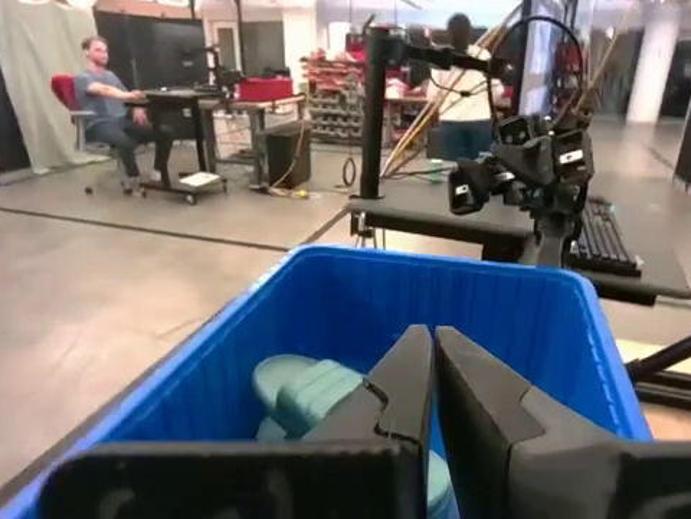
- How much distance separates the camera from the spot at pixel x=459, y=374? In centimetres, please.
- 7.8 centimetres
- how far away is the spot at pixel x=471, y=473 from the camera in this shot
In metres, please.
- 0.073 metres
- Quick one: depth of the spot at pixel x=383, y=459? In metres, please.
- 0.034 metres
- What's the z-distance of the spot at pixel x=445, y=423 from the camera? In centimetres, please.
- 8.9 centimetres
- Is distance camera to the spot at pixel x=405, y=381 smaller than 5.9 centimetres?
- no
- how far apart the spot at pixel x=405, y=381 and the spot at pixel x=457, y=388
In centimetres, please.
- 1.1 centimetres
